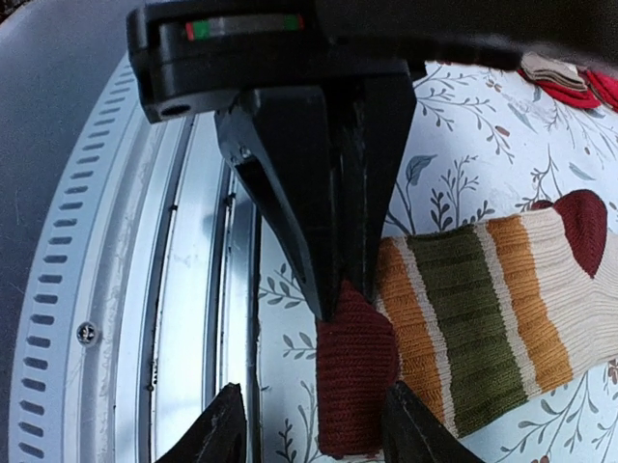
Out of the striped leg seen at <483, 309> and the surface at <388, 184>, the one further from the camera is the striped leg seen at <483, 309>.
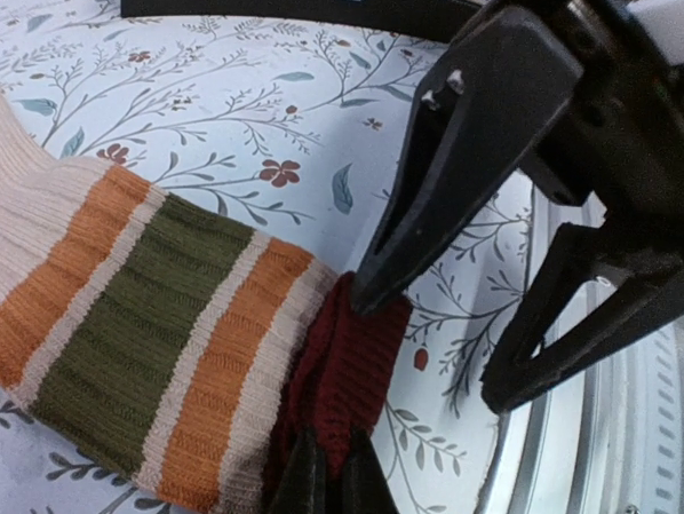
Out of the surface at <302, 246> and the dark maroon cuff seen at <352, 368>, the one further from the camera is the surface at <302, 246>.
